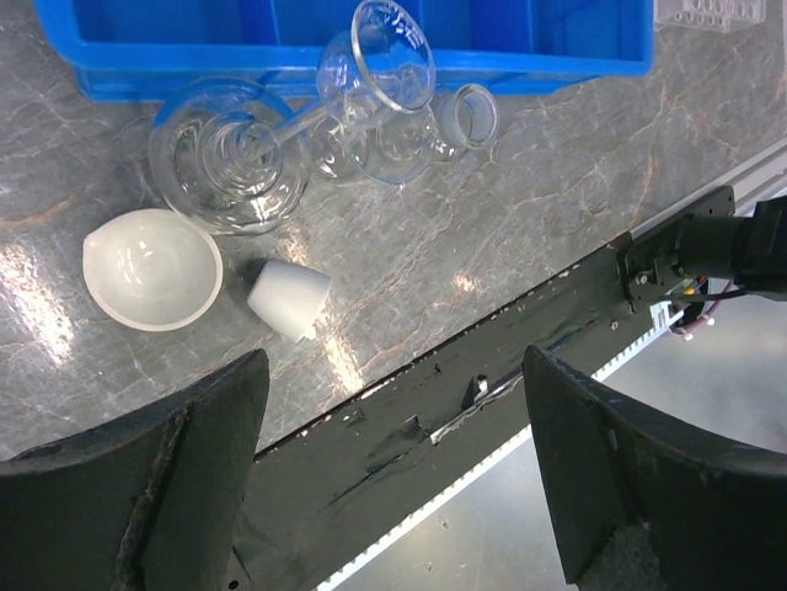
> Planning a pinch grasp on the small white cup at 288,294: how wide is it (meters)? Just the number.
0.039
> how far apart the white bowl at 151,267 and the small white cup at 288,294
In meters, please. Just the number.
0.072
> Give me the range from the camera to the small white cup at 288,294. In meters, please. Just the number.
0.274
